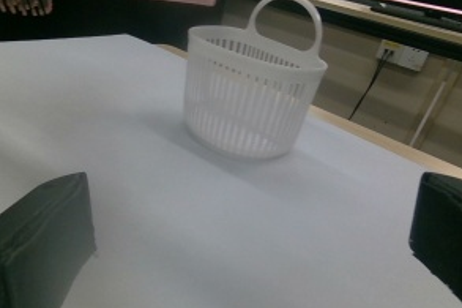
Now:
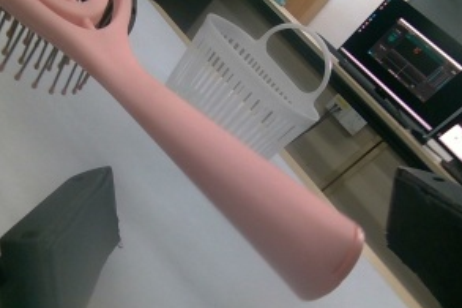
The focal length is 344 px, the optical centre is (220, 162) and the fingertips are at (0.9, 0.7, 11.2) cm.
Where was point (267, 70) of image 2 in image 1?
[266, 49]
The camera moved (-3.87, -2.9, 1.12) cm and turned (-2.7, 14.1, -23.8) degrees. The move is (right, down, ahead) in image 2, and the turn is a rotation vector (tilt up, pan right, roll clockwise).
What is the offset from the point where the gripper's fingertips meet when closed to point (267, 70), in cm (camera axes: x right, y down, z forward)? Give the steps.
In image 1: (266, 49)
Lens distortion: small
Corrected for the turn = (266, 49) rotated by (2.7, -14.1, 23.8) degrees = (228, 44)
Shift in x = 228 - 267 = -39 px
Pixels from centre = 228 - 220 = 8 px
Depth = (focal length * move right - pixels from centre * move ahead) / shift = (344 * (-3.87) - 8 * 1.12) / (-39) = (-1331.28 - 8.96) / (-39) = -1340.24 / (-39) = 34.4 cm
Right of the camera = (x - centre x) * depth / focal length = (267 - 220) * 34.4 / 344 = 4.7 cm
Down from the camera = (y - centre y) * depth / focal length = (70 - 162) * 34.4 / 344 = -9.2 cm
Offset = (right, down, depth) - fingertips = (4.7, -9.2, 34.4) - (0.9, 0.7, 11.2) = (3.8, -9.9, 23.2) cm
Between the fingers? no
